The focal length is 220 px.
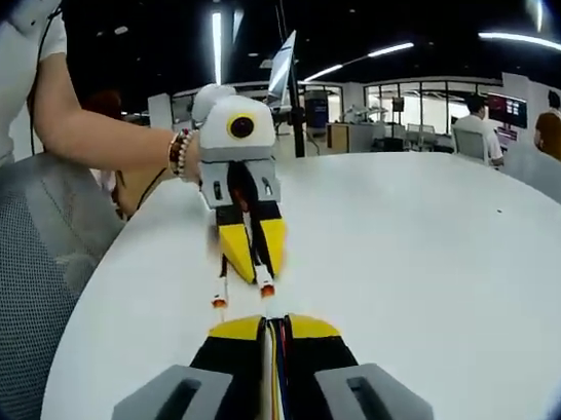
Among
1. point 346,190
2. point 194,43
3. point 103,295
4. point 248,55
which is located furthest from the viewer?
point 248,55

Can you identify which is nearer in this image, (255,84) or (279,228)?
(279,228)

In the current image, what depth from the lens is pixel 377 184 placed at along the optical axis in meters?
0.369

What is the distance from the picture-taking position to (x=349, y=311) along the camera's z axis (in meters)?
0.127

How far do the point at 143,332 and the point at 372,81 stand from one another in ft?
23.566

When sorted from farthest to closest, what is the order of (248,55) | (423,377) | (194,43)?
(248,55), (194,43), (423,377)

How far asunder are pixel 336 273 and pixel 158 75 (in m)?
5.625

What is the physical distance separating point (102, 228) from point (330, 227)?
0.312 m

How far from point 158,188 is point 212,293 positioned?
416 millimetres

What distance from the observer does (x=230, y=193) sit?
202mm

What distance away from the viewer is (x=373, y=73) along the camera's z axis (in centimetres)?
495.0

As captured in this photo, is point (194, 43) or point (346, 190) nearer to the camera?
point (346, 190)

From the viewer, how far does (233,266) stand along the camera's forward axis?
182mm

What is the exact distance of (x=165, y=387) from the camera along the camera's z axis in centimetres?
4.1

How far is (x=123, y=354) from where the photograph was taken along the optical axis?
90 millimetres

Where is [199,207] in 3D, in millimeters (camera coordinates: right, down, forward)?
(-125, -4, 321)

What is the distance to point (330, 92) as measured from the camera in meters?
5.535

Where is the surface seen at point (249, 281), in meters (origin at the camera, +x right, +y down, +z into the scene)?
(-0.024, 0.055, 0.158)

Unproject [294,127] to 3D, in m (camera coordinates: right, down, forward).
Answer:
(0.052, -0.296, 0.742)

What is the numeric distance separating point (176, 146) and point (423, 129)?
578.6cm

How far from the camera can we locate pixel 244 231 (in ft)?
0.569

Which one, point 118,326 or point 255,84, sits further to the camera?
point 255,84

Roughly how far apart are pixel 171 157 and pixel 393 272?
0.282 metres
